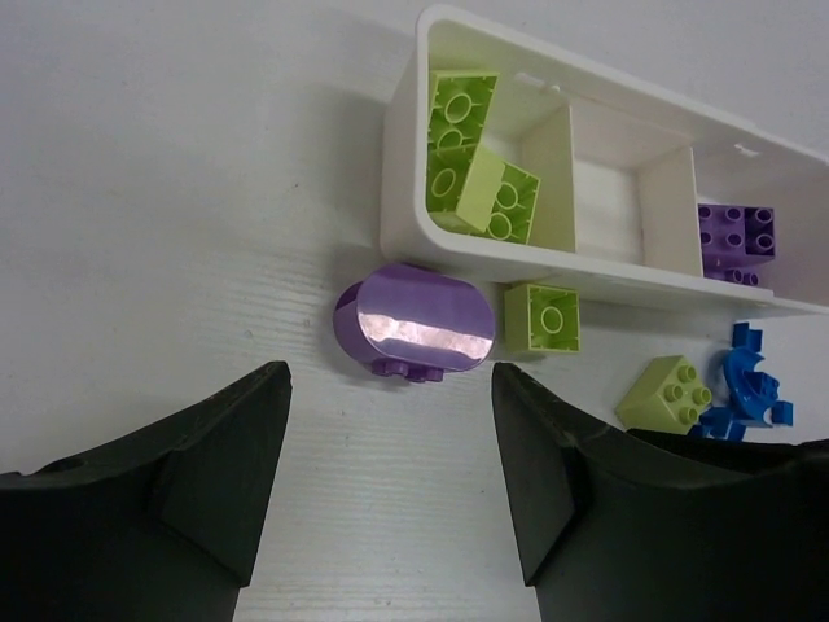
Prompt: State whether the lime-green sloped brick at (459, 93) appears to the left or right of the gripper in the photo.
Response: Right.

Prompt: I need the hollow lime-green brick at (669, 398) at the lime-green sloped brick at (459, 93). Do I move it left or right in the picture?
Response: Left.

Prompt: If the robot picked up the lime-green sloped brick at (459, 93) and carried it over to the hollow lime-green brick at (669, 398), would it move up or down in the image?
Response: Down.

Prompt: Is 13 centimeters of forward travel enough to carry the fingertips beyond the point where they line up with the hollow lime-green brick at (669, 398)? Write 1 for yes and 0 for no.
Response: 1

